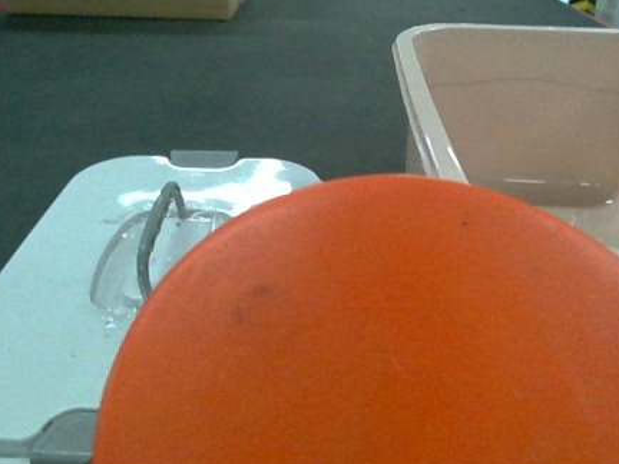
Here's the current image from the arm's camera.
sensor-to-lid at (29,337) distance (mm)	357
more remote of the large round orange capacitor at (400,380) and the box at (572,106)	box
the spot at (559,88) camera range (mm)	479
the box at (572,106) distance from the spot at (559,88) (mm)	21
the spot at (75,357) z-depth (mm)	345
